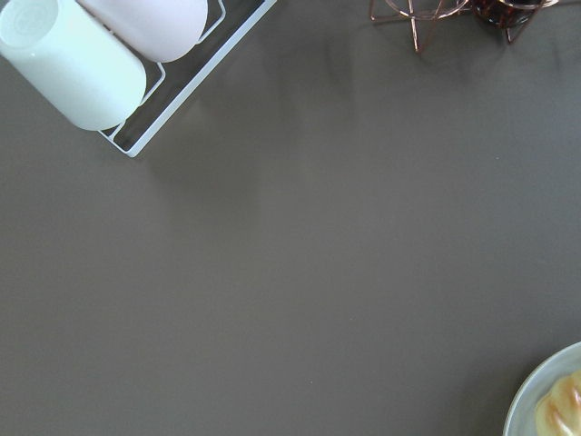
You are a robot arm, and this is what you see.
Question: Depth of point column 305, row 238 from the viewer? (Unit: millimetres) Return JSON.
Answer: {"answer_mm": 401}

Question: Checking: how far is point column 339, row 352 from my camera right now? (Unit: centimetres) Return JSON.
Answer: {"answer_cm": 38.2}

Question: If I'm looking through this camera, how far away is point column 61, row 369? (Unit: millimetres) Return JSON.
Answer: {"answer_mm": 397}

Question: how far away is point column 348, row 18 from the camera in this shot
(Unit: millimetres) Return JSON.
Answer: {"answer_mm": 435}

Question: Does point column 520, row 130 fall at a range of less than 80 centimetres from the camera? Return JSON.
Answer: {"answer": true}

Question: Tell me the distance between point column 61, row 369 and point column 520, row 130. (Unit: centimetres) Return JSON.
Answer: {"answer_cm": 49.2}

